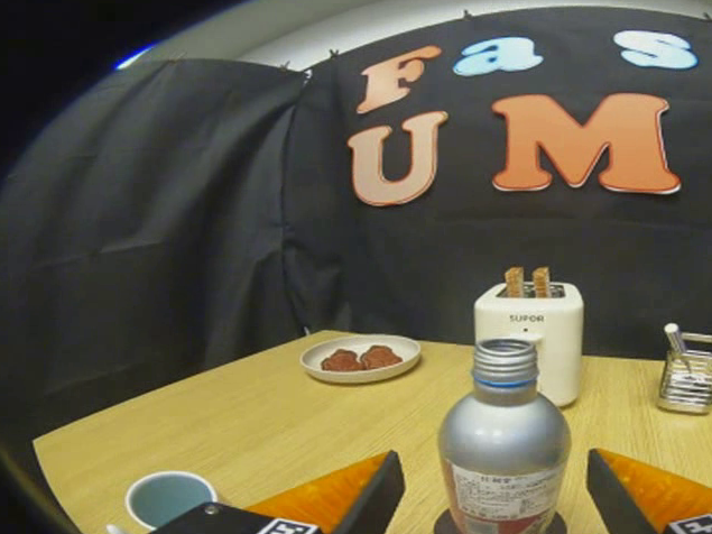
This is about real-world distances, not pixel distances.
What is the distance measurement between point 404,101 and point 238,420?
91.8cm

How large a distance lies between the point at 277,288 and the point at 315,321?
0.156 meters

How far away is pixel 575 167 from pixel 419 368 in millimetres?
563

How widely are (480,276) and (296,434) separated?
0.580m

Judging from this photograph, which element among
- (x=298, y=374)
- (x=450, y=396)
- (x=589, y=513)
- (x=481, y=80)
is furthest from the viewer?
(x=481, y=80)

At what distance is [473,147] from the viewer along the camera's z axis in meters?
0.797

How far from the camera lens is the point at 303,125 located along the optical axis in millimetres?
1095

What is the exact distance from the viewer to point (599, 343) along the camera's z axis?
0.626 m

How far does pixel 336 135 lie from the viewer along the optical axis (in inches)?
41.97

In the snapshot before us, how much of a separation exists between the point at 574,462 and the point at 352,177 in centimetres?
95.9

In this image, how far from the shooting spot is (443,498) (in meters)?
0.254

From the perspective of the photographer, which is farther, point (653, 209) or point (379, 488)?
point (653, 209)

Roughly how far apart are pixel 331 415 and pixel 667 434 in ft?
1.386

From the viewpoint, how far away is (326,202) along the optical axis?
1063mm

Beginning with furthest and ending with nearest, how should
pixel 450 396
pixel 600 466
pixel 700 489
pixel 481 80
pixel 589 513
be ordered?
pixel 481 80 > pixel 450 396 > pixel 589 513 > pixel 600 466 > pixel 700 489

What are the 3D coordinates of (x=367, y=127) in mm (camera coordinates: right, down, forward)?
(0, -461, 1001)

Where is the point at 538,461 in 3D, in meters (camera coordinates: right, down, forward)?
(0.084, 0.109, 0.139)

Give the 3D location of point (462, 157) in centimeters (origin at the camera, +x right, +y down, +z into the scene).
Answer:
(22.9, -30.4, 81.6)

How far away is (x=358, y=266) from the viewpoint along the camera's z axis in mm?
1056

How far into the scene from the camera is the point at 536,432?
14.4 centimetres

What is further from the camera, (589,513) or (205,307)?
(205,307)

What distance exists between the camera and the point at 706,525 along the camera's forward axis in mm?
34
